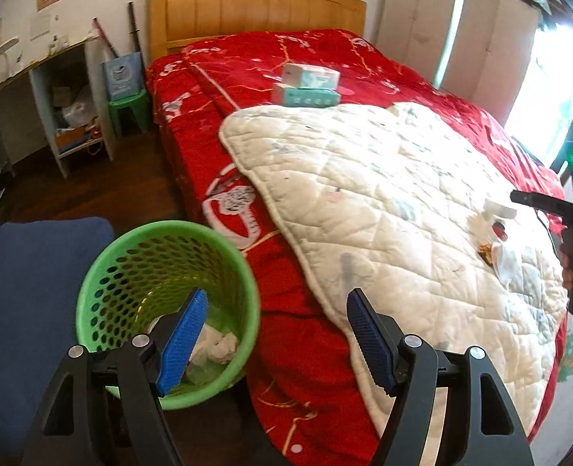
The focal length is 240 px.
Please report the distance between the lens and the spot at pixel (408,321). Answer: around 198 millimeters
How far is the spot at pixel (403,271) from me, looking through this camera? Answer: around 228 millimeters
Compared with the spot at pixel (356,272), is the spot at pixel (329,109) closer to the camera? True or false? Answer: false
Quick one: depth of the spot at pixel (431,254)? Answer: around 249 millimeters
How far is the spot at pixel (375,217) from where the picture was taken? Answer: around 269 millimeters
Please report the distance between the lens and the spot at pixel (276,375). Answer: around 254 millimeters
